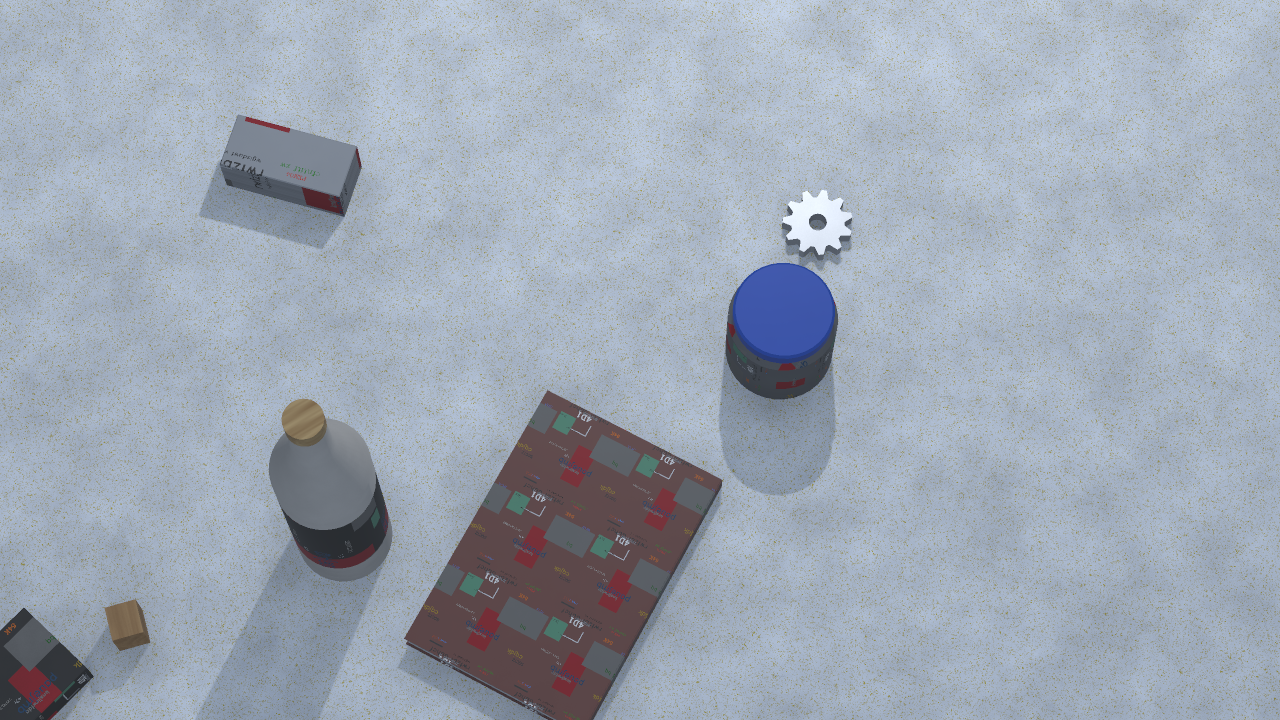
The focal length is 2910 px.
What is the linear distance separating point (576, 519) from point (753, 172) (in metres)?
0.338

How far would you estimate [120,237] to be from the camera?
7.885ft

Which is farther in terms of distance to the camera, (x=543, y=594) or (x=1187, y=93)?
(x=1187, y=93)

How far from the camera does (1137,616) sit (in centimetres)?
229.7

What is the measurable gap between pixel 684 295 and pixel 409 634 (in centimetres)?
36.2

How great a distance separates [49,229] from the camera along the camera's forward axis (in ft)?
7.893

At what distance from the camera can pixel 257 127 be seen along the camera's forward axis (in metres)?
2.387

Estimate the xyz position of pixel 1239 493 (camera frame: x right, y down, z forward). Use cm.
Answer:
(48.0, 10.7, 233.0)

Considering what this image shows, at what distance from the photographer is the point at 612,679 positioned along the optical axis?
2263 millimetres

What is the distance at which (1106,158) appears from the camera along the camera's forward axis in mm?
2425

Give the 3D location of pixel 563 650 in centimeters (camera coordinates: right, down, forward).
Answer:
(-6.0, 22.7, 226.9)

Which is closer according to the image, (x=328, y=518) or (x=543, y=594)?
(x=328, y=518)

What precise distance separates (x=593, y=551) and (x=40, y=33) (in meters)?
0.658

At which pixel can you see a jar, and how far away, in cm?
(781, 331), 227.1 cm

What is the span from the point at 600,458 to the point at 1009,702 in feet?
1.230

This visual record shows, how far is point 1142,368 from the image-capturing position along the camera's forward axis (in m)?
2.365

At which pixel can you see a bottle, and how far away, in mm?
[329, 494], 2115 mm

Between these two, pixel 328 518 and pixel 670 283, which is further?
pixel 670 283

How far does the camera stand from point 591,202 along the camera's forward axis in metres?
2.413
